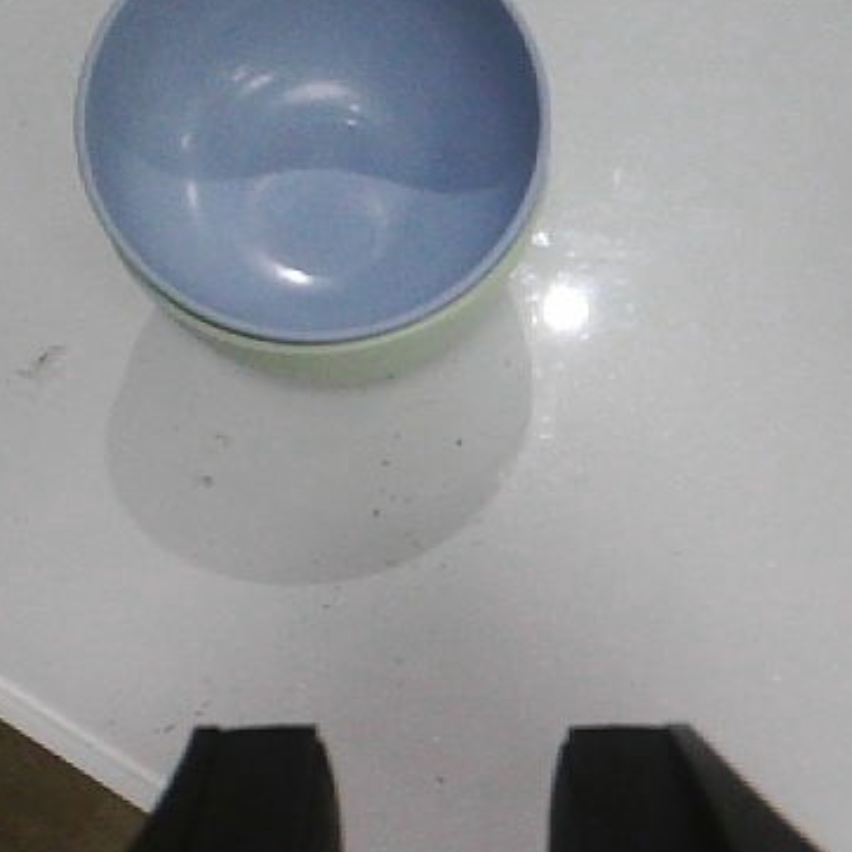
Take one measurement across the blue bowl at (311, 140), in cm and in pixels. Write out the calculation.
True size ≈ 13.2 cm
Opposite edges: (81, 155), (542, 155)
Apparent size = 542 - 81 = 461 px
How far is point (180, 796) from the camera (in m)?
0.10
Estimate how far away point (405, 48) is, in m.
0.38
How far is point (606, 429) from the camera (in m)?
0.37
